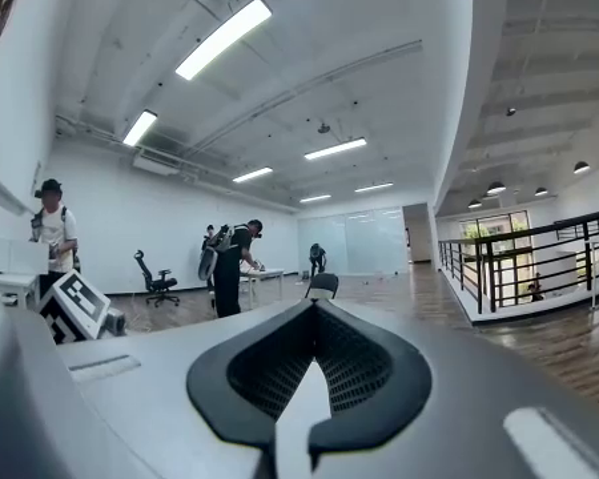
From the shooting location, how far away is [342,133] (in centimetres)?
395.3

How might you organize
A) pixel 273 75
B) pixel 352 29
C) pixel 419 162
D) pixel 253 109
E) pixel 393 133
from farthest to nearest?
pixel 419 162, pixel 393 133, pixel 253 109, pixel 273 75, pixel 352 29

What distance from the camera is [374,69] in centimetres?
213.7

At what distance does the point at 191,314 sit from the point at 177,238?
246.5 cm

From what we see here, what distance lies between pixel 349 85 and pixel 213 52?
2.10 meters

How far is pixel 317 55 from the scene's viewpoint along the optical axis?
189.9 cm

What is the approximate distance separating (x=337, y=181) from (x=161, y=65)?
17.029 ft

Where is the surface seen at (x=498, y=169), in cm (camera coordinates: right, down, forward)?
(592.8, -183.1, 414.7)

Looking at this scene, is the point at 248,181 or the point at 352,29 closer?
the point at 352,29

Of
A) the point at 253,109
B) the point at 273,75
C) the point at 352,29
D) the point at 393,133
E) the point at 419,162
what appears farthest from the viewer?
the point at 419,162

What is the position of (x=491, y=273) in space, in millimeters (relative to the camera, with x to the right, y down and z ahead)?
(2160, 482, 1755)

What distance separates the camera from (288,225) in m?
6.74

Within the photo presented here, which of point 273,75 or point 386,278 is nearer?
point 273,75

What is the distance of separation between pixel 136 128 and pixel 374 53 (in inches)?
148.45

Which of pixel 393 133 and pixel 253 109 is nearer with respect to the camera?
pixel 253 109

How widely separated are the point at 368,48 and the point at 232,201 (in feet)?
18.19

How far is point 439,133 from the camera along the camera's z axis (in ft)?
8.48

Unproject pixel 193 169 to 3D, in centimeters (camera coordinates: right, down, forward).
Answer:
(-285.4, -177.5, 483.1)

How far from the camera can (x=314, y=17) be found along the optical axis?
136.9cm

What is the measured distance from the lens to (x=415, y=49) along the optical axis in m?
1.58

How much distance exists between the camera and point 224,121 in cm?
332.1

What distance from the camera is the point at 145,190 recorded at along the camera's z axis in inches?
169.63

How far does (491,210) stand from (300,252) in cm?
603.9
